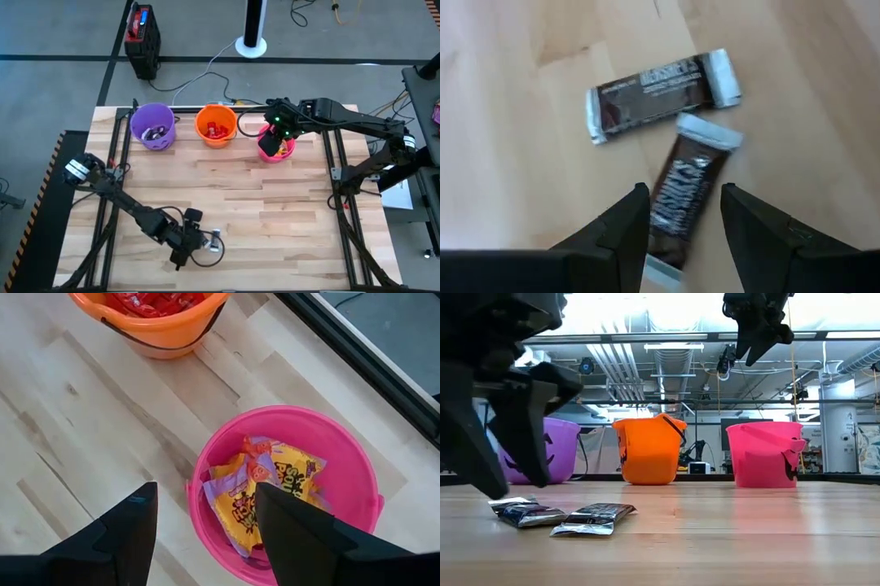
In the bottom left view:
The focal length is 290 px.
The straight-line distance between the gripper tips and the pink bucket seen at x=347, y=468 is 187 mm.
